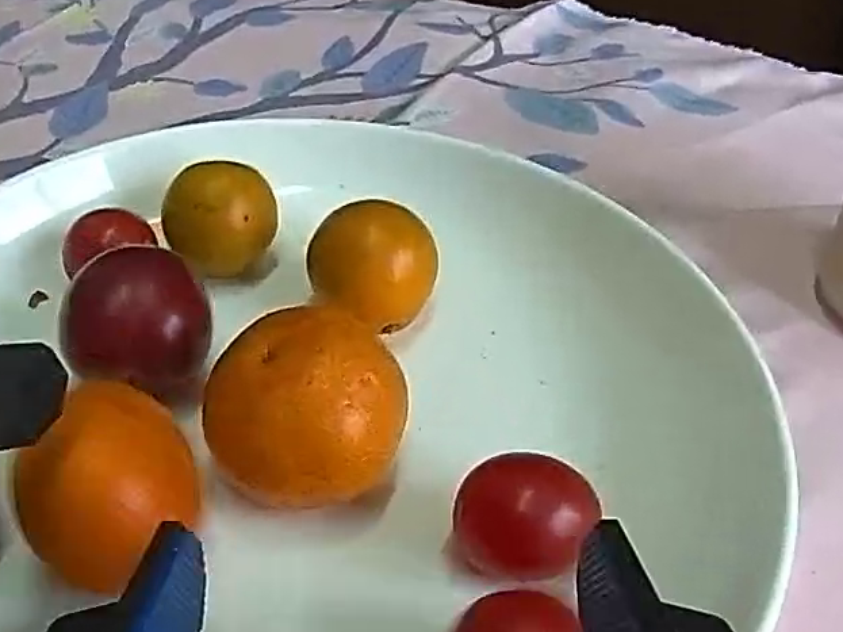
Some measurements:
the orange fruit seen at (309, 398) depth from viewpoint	17.4 cm
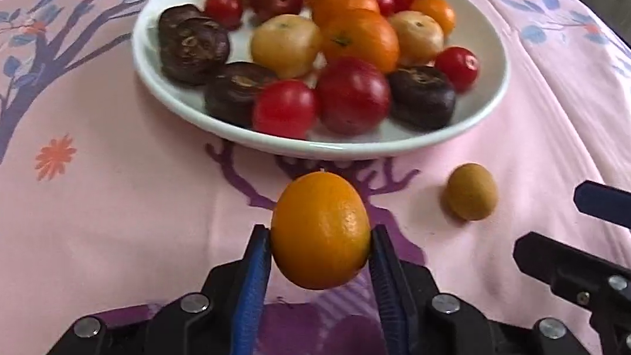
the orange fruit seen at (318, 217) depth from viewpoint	10.6 cm
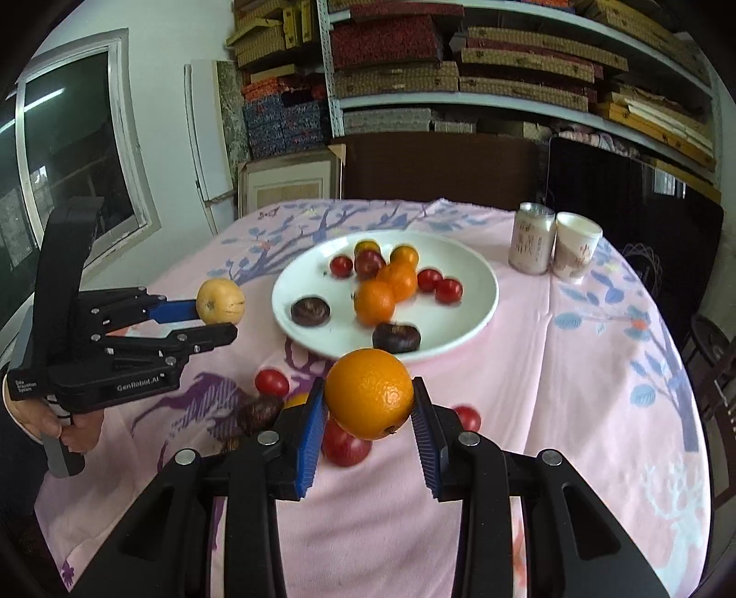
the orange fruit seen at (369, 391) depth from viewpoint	10.1 cm
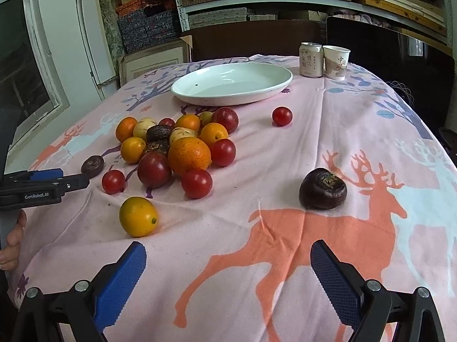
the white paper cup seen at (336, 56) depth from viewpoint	36.9 cm
